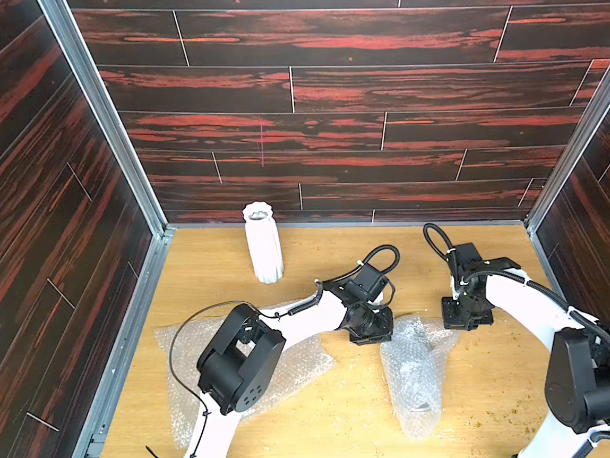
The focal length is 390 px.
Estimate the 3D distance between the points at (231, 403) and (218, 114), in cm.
70.3
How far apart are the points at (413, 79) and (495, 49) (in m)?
0.180
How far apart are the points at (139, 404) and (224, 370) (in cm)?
46.4
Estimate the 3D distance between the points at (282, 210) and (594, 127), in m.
0.864
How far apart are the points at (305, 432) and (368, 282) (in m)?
0.361
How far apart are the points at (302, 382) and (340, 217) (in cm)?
55.2
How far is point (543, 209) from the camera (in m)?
1.200
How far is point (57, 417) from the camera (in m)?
0.799
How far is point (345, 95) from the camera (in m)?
0.913
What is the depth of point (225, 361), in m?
0.548
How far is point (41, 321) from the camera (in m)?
0.758
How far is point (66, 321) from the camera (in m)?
0.837
